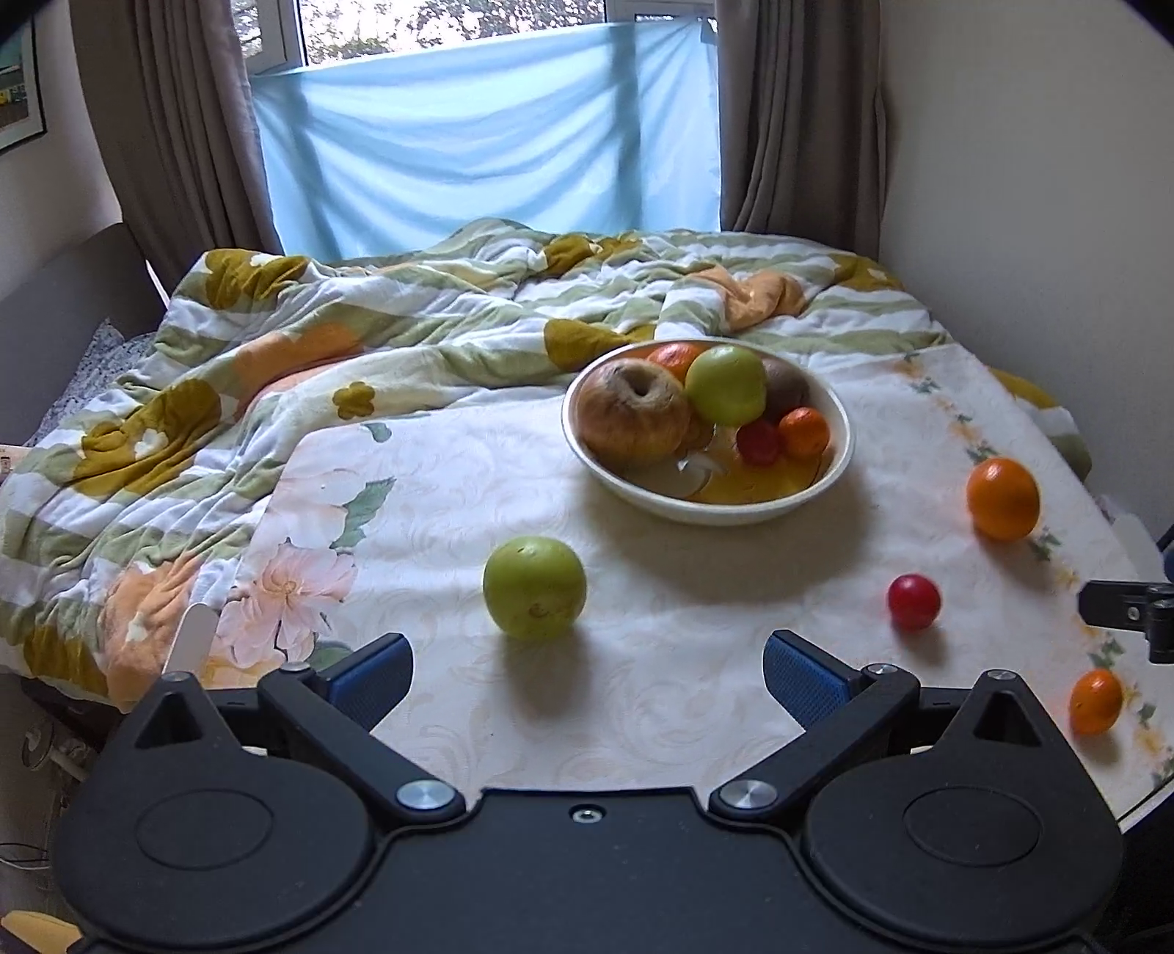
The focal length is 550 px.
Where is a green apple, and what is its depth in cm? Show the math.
Position in the image: (533, 586)
Edge pixels: (534, 536), (534, 642)
Apparent size = 642 - 536 = 106 px
Physical size ≈ 5.1 cm
Distance from the camera = focal length × physical size / apparent size = 550 × 5.1 / 106 = 26.5 cm
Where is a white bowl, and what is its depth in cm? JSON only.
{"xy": [836, 470], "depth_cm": 29.6}
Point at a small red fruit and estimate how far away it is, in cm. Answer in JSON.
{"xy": [913, 602], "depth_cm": 24.7}
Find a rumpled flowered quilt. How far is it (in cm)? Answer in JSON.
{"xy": [329, 322], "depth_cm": 80.9}
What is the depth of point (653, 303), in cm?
88.9
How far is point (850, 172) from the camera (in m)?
1.13
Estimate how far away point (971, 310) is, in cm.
88.9
